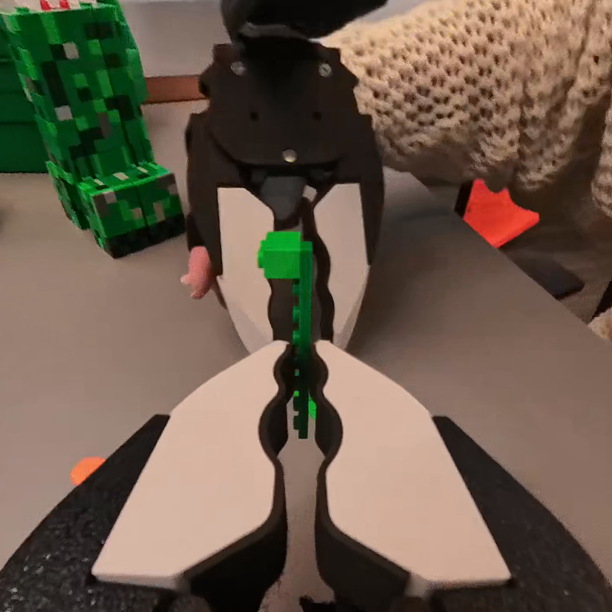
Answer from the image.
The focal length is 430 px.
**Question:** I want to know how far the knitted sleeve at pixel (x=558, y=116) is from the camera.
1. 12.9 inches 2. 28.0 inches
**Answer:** 1

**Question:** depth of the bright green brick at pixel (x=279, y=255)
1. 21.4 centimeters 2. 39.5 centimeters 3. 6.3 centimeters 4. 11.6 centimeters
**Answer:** 4

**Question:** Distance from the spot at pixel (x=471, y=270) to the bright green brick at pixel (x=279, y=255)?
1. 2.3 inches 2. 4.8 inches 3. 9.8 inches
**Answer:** 3

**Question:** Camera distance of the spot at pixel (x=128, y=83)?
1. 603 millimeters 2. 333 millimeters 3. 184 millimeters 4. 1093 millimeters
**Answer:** 2

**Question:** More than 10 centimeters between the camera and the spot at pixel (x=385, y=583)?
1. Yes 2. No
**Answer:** 2

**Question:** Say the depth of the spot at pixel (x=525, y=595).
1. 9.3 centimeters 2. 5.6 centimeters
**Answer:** 2

